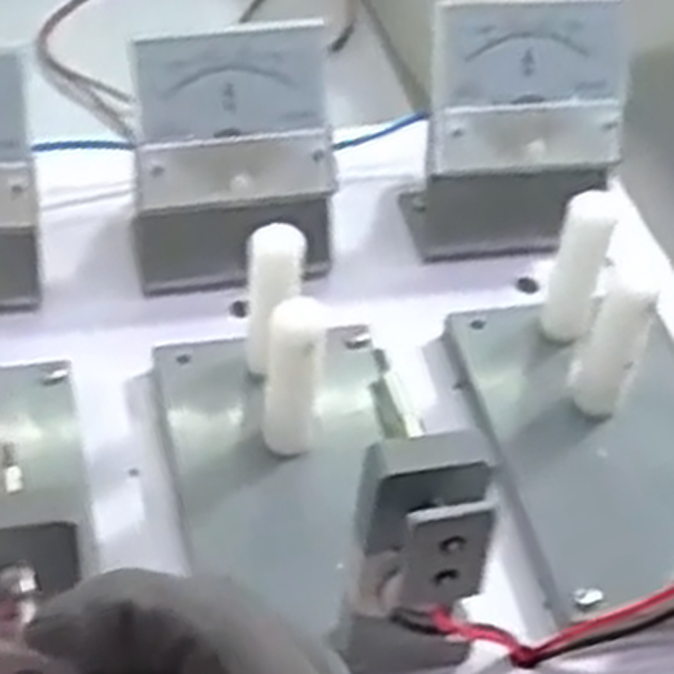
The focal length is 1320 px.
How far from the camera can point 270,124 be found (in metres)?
0.43

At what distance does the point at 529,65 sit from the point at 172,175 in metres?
0.12

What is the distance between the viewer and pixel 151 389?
40.8 centimetres

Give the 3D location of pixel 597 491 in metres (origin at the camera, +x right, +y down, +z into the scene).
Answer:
(0.077, 0.046, 0.401)

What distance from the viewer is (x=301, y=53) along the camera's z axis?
421 millimetres

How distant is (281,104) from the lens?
1.394 ft

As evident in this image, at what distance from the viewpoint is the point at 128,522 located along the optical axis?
36.9 cm

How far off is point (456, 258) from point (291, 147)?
0.243ft

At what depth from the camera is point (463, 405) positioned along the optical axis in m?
0.42

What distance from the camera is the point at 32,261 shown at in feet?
1.42

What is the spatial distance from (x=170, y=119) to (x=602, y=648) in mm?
206

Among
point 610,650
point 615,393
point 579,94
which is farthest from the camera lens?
point 579,94

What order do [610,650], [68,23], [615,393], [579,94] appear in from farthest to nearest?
[68,23], [579,94], [615,393], [610,650]

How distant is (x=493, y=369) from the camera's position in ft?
1.40

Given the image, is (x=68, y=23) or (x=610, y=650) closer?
(x=610, y=650)

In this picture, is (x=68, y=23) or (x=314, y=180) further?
(x=68, y=23)

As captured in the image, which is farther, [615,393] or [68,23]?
[68,23]

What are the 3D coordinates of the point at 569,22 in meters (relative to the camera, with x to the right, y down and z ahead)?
(0.074, -0.101, 0.447)

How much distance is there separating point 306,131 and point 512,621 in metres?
0.17

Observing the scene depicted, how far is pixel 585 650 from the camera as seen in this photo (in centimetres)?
35.5

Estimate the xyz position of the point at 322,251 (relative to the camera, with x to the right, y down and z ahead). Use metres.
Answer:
(-0.005, -0.028, 0.448)

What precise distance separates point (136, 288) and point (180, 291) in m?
0.01

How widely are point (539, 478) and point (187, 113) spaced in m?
0.16
